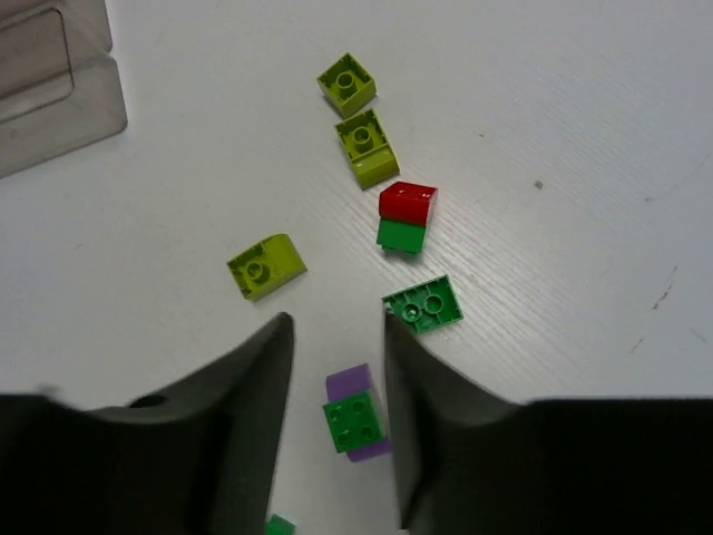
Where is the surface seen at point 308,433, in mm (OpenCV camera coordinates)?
(-36, 117, 319)

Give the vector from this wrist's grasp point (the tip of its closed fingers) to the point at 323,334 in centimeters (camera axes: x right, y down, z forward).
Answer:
(-1.9, 2.9, 17.7)

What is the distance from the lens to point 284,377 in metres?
0.13

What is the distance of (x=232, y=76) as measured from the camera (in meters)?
0.37

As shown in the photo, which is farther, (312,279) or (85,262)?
(85,262)

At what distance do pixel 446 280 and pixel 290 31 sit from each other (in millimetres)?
247

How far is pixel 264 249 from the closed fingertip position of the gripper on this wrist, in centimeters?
18.2

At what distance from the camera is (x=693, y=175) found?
0.973ft

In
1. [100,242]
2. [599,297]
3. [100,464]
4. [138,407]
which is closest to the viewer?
[100,464]

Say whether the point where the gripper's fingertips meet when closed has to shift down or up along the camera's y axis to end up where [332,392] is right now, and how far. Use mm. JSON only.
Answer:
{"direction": "down", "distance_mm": 66}

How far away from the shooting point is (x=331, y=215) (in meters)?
0.34

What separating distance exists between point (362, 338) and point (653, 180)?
0.763 ft

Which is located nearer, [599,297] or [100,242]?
[599,297]

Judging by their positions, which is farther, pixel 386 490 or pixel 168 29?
pixel 168 29

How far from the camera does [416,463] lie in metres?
0.07

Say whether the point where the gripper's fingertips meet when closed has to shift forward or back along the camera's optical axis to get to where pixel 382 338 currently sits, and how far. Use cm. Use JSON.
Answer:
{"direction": "forward", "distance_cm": 16.9}

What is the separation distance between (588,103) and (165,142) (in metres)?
0.34

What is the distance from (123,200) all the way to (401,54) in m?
0.26

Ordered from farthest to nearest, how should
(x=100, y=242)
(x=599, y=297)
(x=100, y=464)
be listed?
1. (x=100, y=242)
2. (x=599, y=297)
3. (x=100, y=464)

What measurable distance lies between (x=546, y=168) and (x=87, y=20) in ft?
1.28

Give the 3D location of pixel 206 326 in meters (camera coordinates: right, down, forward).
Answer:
(-0.118, 0.041, 0.343)

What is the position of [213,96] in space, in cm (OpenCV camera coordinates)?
(-12.2, -15.1, 36.8)

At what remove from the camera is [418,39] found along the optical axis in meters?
0.34

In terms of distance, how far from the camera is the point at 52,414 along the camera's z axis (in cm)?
3.7

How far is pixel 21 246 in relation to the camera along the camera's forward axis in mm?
383

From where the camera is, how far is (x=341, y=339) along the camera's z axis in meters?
0.32

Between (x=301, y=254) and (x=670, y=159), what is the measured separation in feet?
0.89
